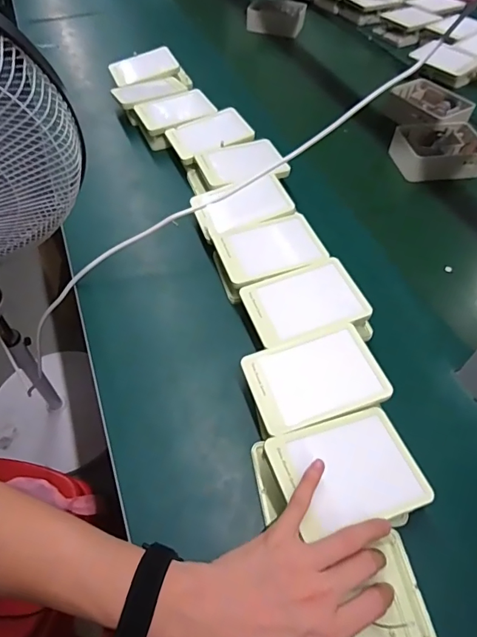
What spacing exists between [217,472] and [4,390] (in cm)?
98.0

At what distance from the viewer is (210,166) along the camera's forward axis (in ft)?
2.338

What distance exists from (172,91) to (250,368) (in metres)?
0.628

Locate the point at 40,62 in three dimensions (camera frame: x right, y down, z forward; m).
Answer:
(-0.166, -0.214, 0.365)

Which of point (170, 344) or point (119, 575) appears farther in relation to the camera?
point (170, 344)

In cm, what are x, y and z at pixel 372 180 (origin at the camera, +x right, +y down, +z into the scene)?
(23.4, -24.0, 78.0)

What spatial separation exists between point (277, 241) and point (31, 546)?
21.53 inches

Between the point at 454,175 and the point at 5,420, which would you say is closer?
the point at 454,175

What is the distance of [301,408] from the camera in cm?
45.2

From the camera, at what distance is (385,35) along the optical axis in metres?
1.130

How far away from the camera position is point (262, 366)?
48.1cm

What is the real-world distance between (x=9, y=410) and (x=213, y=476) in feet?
3.110

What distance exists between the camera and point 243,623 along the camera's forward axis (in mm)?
306

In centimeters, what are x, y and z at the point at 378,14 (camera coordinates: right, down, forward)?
(36.4, -79.2, 117.8)

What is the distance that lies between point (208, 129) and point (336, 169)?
233mm

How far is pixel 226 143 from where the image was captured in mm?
738

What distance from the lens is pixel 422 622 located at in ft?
1.187

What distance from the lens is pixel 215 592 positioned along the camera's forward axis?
0.310 m

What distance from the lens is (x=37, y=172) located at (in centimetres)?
52.2

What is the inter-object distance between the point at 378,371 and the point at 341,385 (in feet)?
0.137

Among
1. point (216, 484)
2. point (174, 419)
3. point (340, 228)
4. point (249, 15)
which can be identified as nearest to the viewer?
point (216, 484)

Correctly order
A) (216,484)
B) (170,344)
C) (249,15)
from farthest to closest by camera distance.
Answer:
(249,15) → (170,344) → (216,484)

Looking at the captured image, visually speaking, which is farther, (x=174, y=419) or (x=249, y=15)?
(x=249, y=15)
